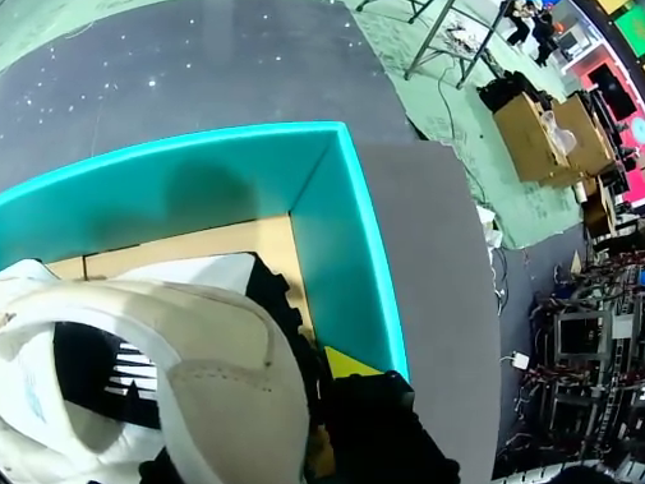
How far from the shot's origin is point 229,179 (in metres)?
0.15

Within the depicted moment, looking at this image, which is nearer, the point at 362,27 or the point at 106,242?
the point at 106,242

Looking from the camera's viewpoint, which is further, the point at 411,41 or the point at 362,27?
the point at 411,41

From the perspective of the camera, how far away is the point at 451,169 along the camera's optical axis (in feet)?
1.17

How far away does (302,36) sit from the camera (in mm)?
1364

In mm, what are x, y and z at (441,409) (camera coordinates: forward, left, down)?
(275, -158, 211)

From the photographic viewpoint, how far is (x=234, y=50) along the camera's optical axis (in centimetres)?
119.2

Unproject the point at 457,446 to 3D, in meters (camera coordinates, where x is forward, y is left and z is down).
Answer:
(0.272, -0.206, 0.290)

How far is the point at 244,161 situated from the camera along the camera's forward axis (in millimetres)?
138

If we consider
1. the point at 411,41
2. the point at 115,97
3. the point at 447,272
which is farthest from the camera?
the point at 411,41

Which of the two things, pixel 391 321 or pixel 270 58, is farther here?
pixel 270 58

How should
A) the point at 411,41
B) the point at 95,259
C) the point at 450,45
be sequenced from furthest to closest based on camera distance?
1. the point at 450,45
2. the point at 411,41
3. the point at 95,259

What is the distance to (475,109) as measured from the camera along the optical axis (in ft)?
5.61

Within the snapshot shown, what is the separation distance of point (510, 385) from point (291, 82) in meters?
2.28

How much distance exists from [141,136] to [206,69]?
1.658 ft

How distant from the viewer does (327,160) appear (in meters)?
0.15

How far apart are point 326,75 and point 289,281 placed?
1.45 m

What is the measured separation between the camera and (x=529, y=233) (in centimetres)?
160.9

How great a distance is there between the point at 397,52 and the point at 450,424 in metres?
2.12

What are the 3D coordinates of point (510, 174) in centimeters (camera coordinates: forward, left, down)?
(166.3, -144.3, -52.2)

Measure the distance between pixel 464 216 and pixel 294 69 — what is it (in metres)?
1.35

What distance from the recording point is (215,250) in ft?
0.75

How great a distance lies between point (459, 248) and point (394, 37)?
211.1cm
